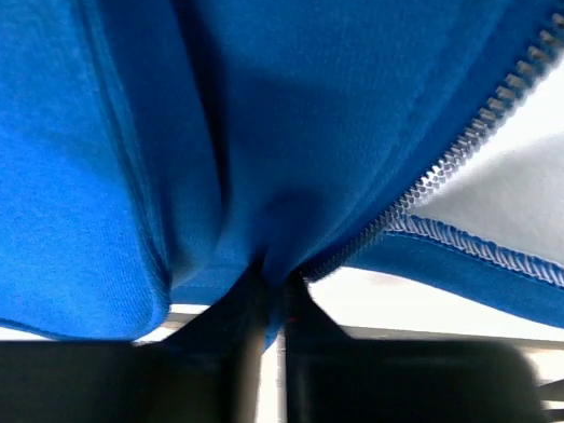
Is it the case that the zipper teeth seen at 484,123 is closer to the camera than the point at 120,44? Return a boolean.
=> False
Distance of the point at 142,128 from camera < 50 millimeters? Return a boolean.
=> False
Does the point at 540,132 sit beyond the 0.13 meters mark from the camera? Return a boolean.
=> False
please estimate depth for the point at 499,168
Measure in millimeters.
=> Roughly 107 millimeters.
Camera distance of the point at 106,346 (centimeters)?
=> Roughly 3.3 centimeters.
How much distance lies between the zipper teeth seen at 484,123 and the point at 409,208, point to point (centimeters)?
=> Roughly 3.1 centimeters.
